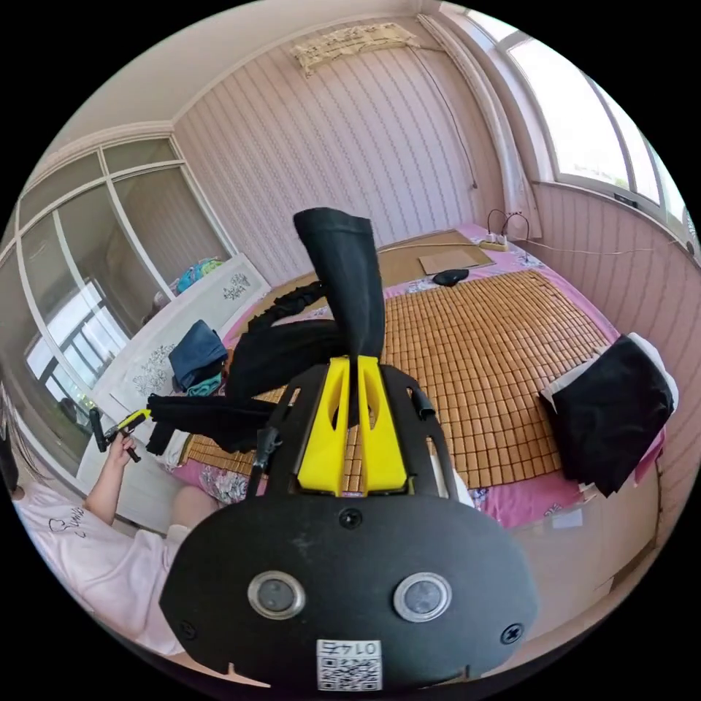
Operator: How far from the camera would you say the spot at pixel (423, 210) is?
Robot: 1.573 meters.
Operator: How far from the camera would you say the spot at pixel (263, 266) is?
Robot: 2.166 meters.
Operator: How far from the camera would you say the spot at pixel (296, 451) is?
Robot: 0.067 meters.
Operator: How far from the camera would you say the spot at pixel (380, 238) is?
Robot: 1.824 meters.
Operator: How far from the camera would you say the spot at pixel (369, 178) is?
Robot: 1.449 meters.
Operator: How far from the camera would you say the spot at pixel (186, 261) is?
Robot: 1.964 meters.
